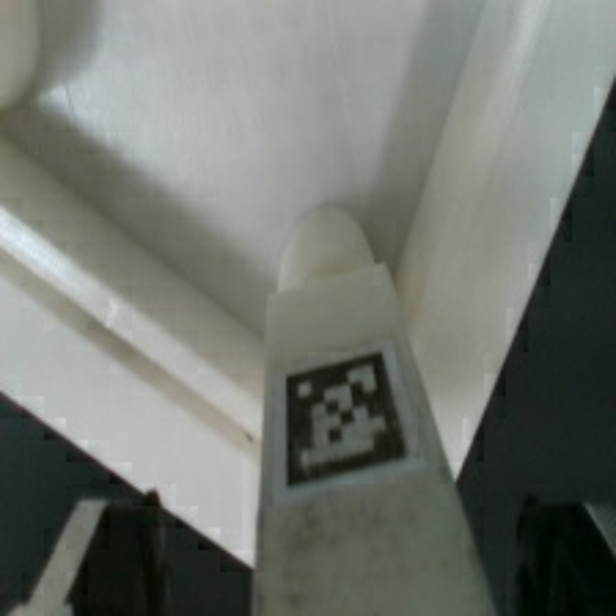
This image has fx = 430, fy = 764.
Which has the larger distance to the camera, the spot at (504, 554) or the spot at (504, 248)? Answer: the spot at (504, 554)
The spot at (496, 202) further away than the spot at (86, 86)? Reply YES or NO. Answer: NO
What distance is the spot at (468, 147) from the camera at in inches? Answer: 4 in
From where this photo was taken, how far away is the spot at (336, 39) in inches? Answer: 5 in
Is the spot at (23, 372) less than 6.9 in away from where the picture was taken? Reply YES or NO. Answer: YES
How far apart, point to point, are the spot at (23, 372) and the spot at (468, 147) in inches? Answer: 5 in
